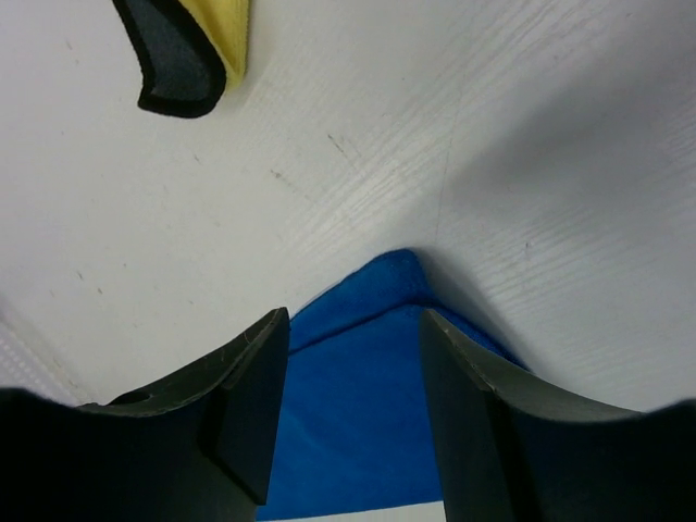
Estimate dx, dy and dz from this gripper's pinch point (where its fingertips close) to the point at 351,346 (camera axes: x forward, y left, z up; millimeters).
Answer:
(104, 2, -29)

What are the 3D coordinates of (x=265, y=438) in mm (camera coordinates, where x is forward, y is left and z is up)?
(114, 24, -46)

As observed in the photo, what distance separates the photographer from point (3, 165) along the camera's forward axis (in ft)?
1.215

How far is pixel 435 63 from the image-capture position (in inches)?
6.40

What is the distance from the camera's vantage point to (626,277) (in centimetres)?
16.5

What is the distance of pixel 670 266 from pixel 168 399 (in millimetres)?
172

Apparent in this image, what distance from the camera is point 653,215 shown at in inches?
5.96

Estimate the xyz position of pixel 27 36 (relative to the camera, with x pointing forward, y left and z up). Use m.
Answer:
(0.271, 0.211, 0.148)

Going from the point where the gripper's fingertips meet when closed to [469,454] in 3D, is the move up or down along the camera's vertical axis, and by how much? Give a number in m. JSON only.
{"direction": "down", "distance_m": 0.019}

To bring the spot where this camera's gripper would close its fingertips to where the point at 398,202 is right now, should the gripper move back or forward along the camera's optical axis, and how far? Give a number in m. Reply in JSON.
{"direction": "forward", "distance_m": 0.050}

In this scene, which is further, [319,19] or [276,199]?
[276,199]

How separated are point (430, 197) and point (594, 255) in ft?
0.231

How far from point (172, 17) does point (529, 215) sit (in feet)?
0.546

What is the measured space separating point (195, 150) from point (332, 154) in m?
0.094

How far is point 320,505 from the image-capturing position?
37.2cm

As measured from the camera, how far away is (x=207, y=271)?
0.979 feet

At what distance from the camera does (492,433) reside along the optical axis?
71 millimetres

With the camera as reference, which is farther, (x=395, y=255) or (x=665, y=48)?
(x=395, y=255)

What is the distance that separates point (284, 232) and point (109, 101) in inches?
5.59

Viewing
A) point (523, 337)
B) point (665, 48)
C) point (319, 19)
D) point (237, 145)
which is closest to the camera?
point (665, 48)

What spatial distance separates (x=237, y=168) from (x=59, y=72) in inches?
5.87

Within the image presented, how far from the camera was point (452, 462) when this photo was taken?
0.099 meters

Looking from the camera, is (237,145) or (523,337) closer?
(523,337)

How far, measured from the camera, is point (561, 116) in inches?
5.92

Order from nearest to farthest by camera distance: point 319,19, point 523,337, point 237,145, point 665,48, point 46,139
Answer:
point 665,48, point 319,19, point 523,337, point 237,145, point 46,139

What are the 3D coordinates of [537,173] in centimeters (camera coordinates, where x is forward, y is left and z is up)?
(16.3, -6.9, 3.6)

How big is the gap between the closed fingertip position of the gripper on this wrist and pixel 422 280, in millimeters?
65
